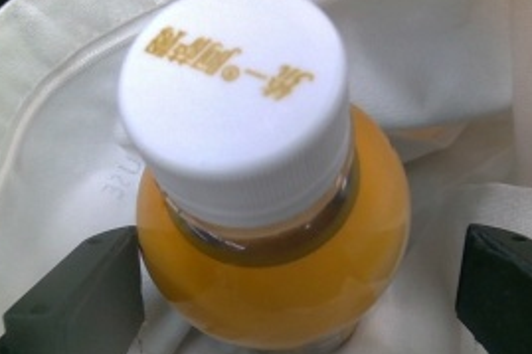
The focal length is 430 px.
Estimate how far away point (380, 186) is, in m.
0.080
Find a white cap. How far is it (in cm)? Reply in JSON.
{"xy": [236, 109], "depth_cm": 5.0}
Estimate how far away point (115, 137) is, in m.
0.195
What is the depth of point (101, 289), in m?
0.077
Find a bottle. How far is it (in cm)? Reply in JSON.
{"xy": [273, 192], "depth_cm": 5.3}
